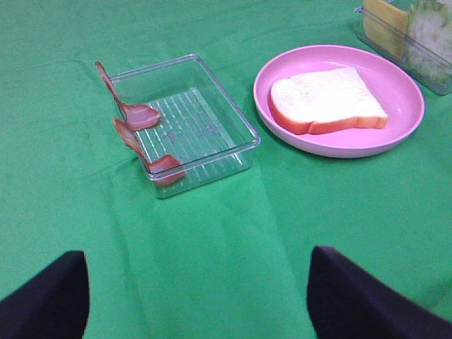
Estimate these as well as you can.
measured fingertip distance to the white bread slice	43.8 cm
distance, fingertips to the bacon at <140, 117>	43.2 cm
